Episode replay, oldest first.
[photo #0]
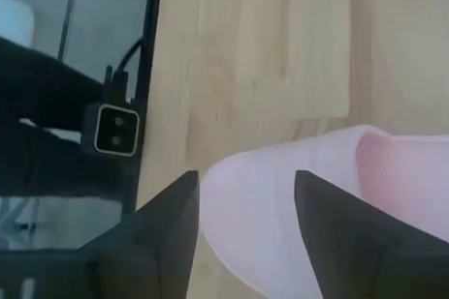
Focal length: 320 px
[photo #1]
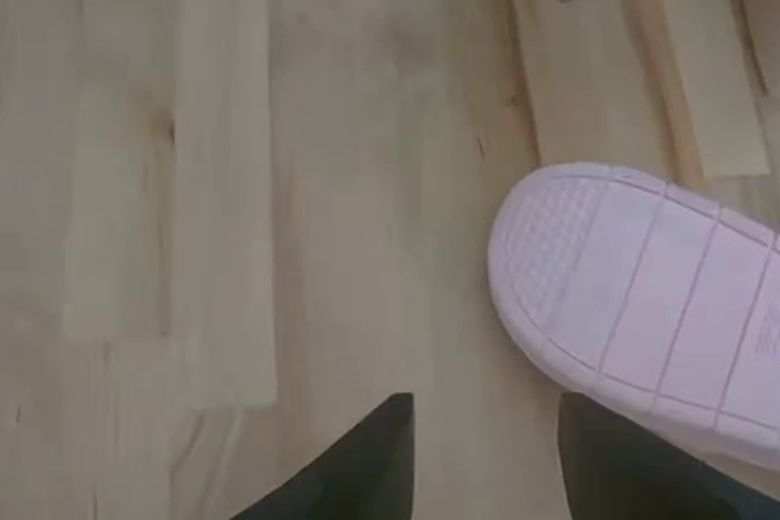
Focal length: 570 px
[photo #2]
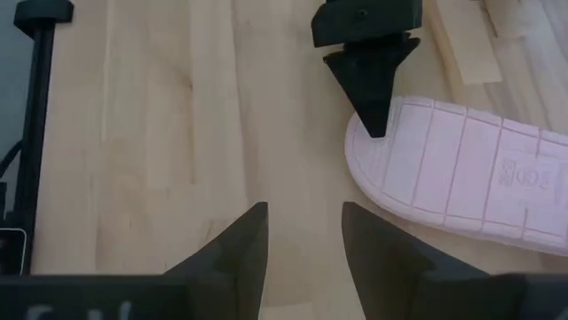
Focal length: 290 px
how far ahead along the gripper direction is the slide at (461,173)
around 0.105 m
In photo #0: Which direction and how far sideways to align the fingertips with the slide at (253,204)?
right 0.009 m
